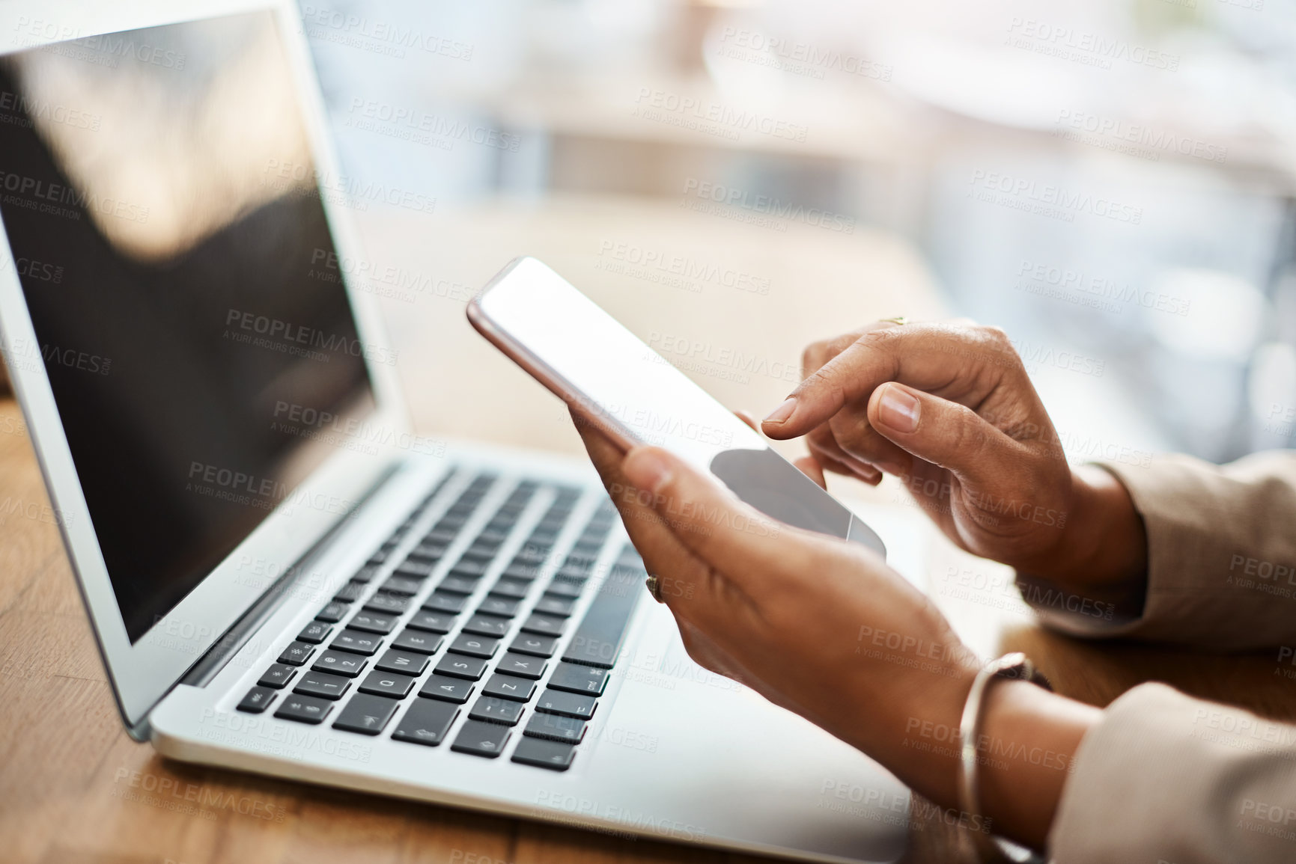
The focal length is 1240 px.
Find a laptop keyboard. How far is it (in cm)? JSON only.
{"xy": [464, 639], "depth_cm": 37.2}
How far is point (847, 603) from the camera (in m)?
0.318
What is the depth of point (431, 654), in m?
0.362
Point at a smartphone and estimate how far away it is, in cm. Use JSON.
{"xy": [643, 394], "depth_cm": 37.6}
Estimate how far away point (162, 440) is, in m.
0.362
